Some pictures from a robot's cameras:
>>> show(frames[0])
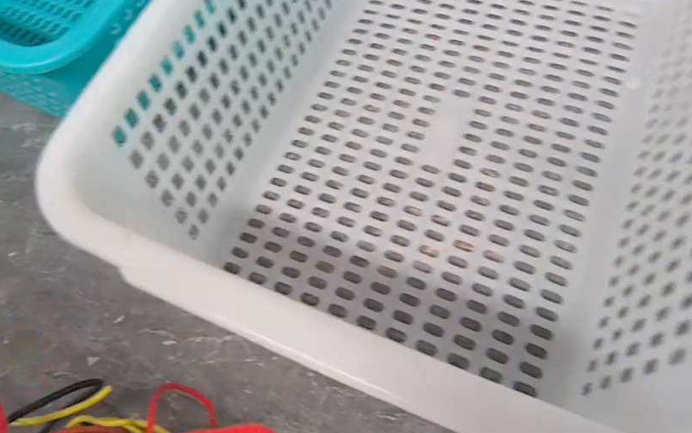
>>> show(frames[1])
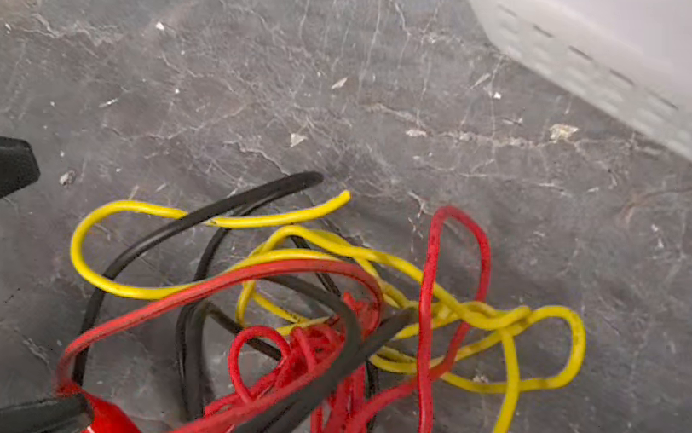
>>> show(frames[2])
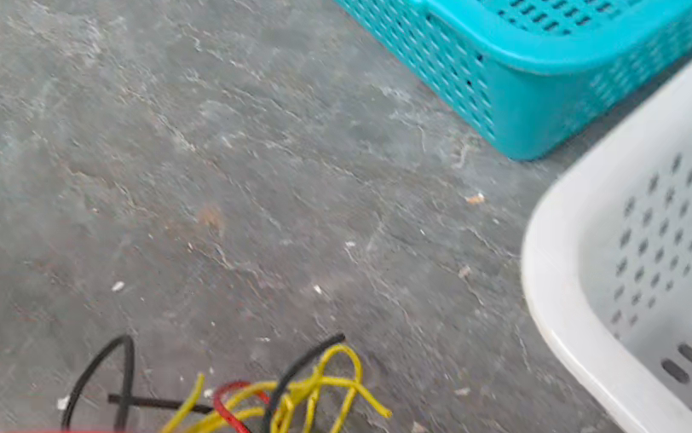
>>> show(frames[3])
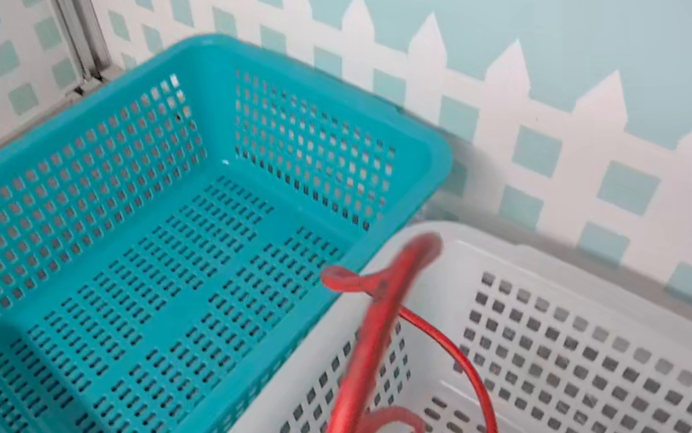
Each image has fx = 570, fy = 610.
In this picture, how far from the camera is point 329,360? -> about 0.285 meters
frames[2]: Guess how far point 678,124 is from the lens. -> about 0.177 meters
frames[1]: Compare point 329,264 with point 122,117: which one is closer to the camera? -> point 329,264
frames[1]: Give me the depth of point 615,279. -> about 0.178 meters
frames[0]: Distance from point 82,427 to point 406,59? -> about 0.274 meters
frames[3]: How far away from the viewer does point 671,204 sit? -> about 0.368 meters
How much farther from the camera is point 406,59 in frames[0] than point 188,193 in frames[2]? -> 0.057 meters
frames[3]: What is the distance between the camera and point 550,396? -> about 0.349 meters
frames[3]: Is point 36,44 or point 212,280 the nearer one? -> point 212,280
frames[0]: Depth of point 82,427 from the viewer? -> about 0.251 meters
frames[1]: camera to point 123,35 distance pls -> about 0.232 meters
